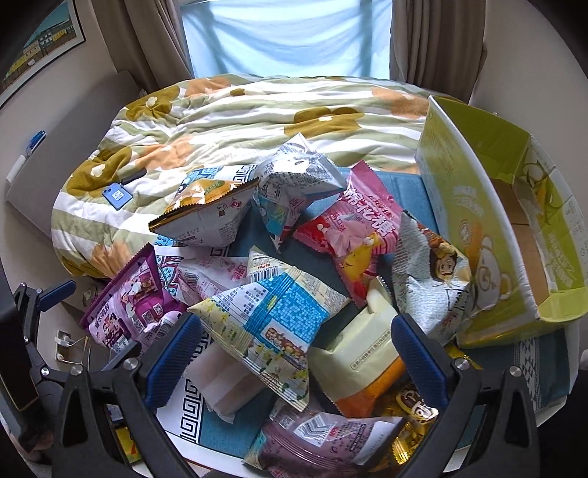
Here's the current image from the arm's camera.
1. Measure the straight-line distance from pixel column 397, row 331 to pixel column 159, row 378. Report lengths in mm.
111 mm
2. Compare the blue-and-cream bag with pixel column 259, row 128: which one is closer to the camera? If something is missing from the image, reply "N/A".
the blue-and-cream bag
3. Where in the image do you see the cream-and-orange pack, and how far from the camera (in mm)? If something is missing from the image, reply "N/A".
column 364, row 360, 146 mm
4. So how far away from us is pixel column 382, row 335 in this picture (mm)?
155 mm
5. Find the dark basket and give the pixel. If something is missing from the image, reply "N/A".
N/A
